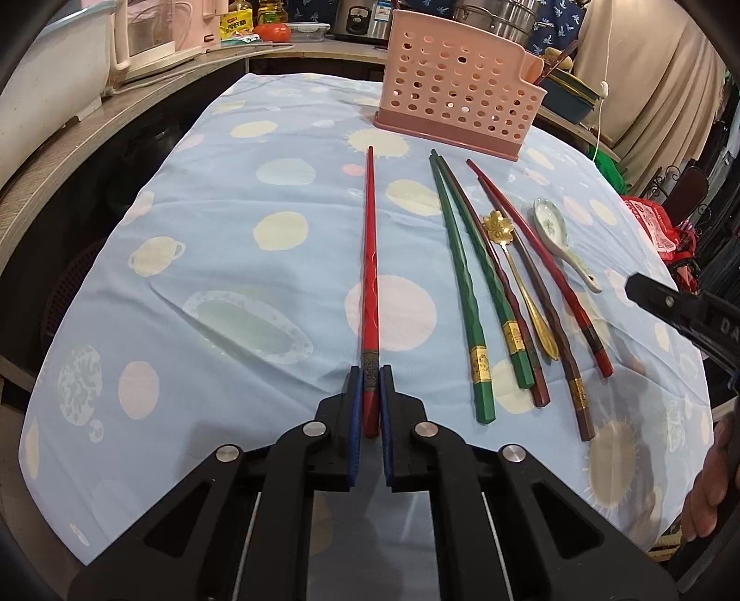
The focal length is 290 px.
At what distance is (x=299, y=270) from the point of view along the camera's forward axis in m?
0.154

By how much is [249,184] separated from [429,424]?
0.662 ft

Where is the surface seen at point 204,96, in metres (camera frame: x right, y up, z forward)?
(-0.338, 0.415, 0.394)

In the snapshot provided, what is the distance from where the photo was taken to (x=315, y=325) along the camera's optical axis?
0.451 ft

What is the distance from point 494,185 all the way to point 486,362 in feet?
0.592

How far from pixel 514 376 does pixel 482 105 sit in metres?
0.280

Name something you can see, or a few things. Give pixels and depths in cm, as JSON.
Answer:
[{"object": "glossy white ceramic spoon", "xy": [561, 241], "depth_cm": 20.8}, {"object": "gold spoon", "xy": [514, 277], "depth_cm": 17.8}, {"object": "pink holder", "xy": [456, 94], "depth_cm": 23.5}, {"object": "desk", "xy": [194, 241], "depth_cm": 15.5}, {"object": "red chopstick", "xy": [370, 258], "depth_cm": 16.2}]

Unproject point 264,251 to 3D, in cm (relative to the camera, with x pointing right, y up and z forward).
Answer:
(-6.3, 2.9, 15.8)

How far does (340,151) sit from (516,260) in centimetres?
17.7

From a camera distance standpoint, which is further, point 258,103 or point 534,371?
point 258,103

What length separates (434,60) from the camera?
0.673 feet

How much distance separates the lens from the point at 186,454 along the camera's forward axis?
0.092m

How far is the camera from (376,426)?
11.2 centimetres

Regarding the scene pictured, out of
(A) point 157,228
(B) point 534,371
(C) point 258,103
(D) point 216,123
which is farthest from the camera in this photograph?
(C) point 258,103

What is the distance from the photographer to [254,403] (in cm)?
11.2

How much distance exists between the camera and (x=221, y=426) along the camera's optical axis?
103 millimetres

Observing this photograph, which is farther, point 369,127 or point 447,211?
point 369,127

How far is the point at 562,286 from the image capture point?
17.8 cm
